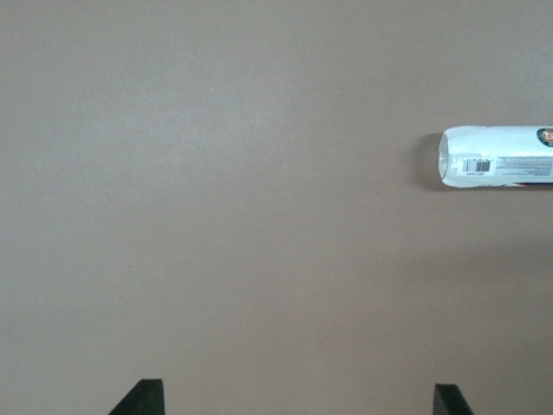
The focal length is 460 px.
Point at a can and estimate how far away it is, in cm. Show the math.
Pixel: (533, 155)
Edge pixels: (536, 126), (536, 184)
Apparent size = 184 - 126 = 58 px
Physical size ~ 6.8 cm
Distance from the camera = focal length * physical size / apparent size = 460 * 6.8 / 58 = 53.9 cm
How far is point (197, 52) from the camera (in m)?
0.593
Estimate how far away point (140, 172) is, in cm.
62.4
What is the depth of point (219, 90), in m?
0.600
